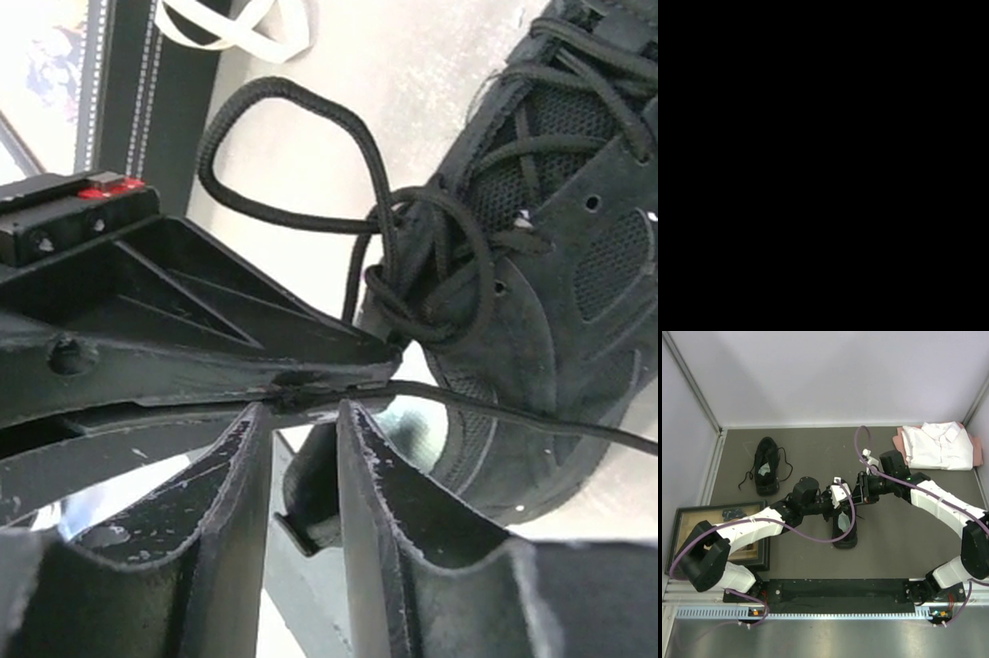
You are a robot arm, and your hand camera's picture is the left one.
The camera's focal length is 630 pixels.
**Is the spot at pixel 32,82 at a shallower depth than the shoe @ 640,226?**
No

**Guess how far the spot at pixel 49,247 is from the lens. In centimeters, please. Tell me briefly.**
The spot at pixel 49,247 has a depth from the camera of 14.6 centimeters.

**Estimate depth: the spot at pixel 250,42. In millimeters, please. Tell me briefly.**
In this image, the depth of the spot at pixel 250,42 is roughly 362 millimeters.

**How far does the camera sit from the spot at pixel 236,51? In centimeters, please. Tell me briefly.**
The camera is separated from the spot at pixel 236,51 by 38.6 centimeters.

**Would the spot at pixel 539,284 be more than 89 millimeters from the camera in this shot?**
Yes

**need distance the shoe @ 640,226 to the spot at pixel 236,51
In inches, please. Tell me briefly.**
The estimated distance from the spot at pixel 236,51 to the shoe @ 640,226 is 12.0 inches.

